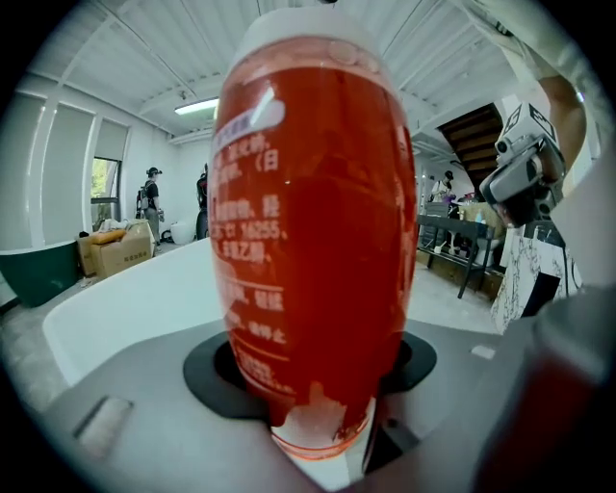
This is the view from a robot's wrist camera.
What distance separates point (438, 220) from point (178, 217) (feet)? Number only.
17.4
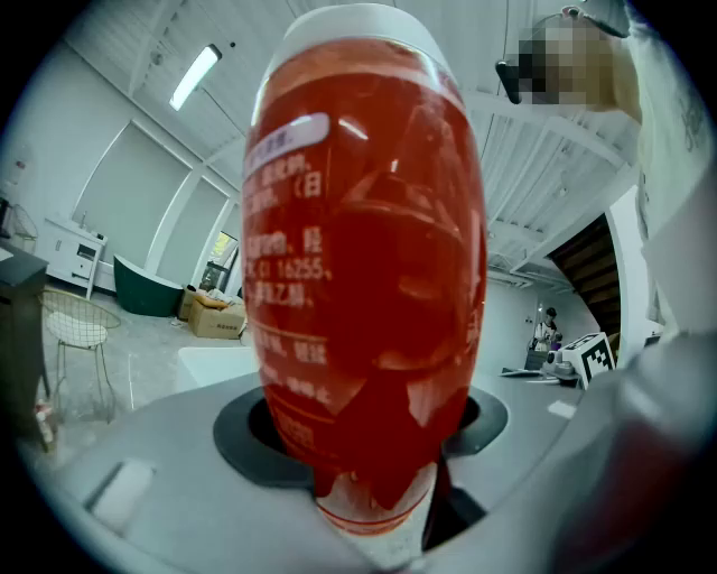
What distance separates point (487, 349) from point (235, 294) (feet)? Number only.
18.8
